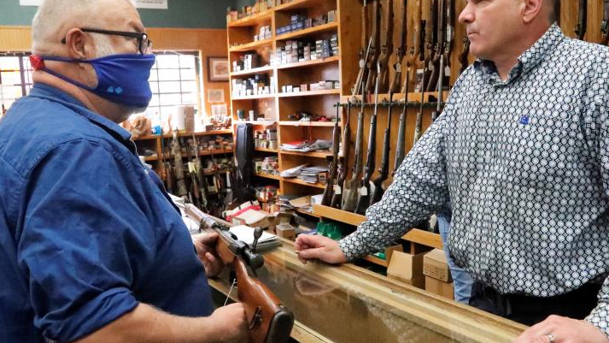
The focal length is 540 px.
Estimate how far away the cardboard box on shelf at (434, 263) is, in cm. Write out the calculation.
Opposite edges: (436, 248), (436, 279)
Actual span ≈ 20.1 cm
Apparent span = 279 − 248 = 31 px
Distance from the camera = focal length × actual span ÷ apparent span = 540 × 20.1 ÷ 31 = 350.1 cm
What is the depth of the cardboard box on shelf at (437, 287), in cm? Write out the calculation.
Opposite edges: (424, 284), (453, 291)
Actual span ≈ 19.1 cm
Apparent span = √((453 − 424)² + (291 − 284)²) = 30 px
Distance from the camera = focal length × actual span ÷ apparent span = 540 × 19.1 ÷ 30 = 343.8 cm
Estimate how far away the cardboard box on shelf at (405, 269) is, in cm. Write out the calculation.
Opposite edges: (393, 251), (422, 287)
Actual span ≈ 32.6 cm
Apparent span = √((422 − 393)² + (287 − 251)²) = 46 px
Distance from the camera = focal length × actual span ÷ apparent span = 540 × 32.6 ÷ 46 = 382.7 cm
